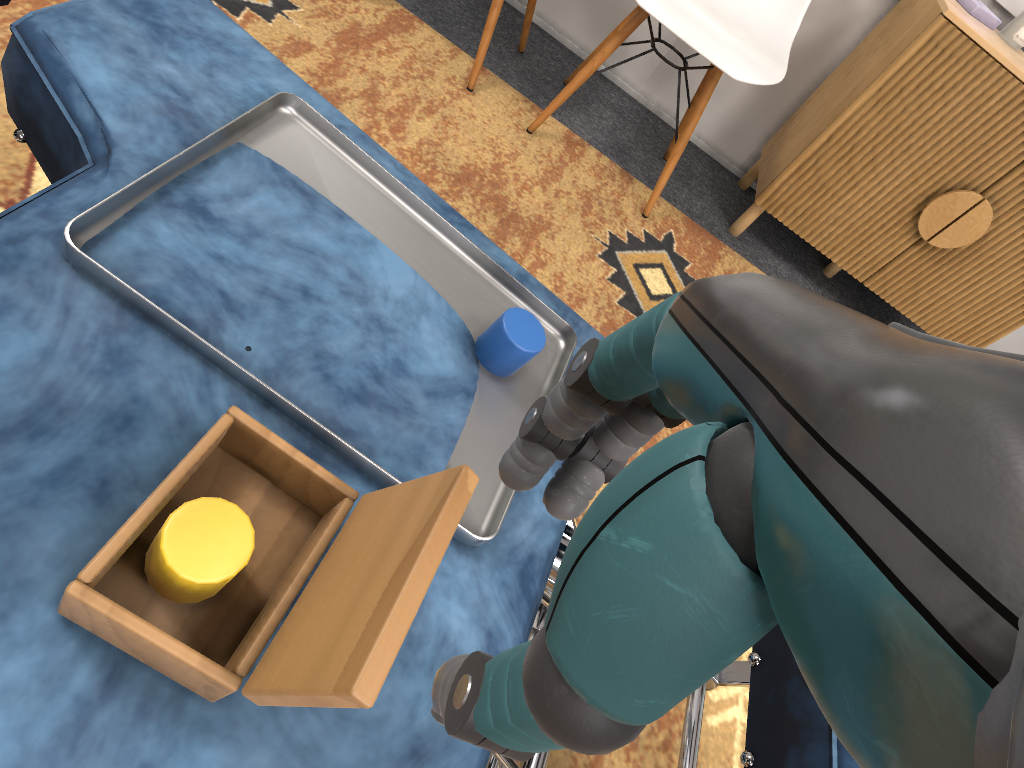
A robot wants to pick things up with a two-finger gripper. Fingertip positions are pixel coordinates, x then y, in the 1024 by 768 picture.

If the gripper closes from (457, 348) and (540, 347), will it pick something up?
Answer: Yes

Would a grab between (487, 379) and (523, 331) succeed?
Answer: Yes

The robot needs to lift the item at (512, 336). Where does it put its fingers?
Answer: [[475, 320], [528, 379]]

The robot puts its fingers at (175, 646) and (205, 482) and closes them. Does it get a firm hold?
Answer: Yes

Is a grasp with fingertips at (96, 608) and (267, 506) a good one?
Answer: Yes

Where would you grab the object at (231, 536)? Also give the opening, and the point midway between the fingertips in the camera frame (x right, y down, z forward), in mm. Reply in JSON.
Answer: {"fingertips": [[167, 498], [219, 623]], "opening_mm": 65, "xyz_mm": [-151, 83, 314]}

